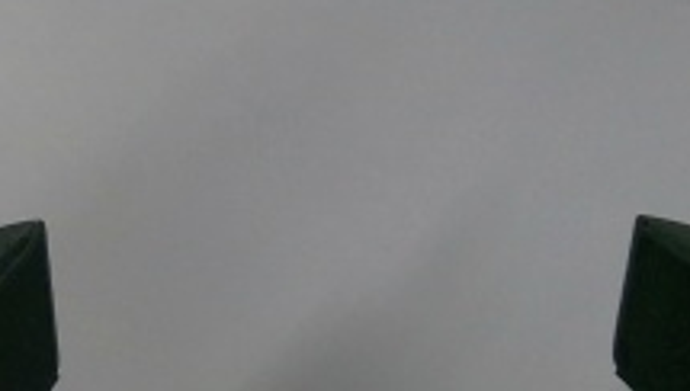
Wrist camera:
The distance from the camera to point <30, 107> is 19 cm.
Point <592, 370> has a depth from the camera of 15 cm.
The camera is separated from point <608, 238> by 16 cm.
The camera sees point <543, 219> at a depth of 16 cm.
When point <643, 145> and point <152, 379> are compared by camera distance, the farther is point <643, 145>.
In the real scene, point <643, 145> and point <152, 379> are separated by 12 cm, point to point.
The depth of point <94, 213> is 17 cm.
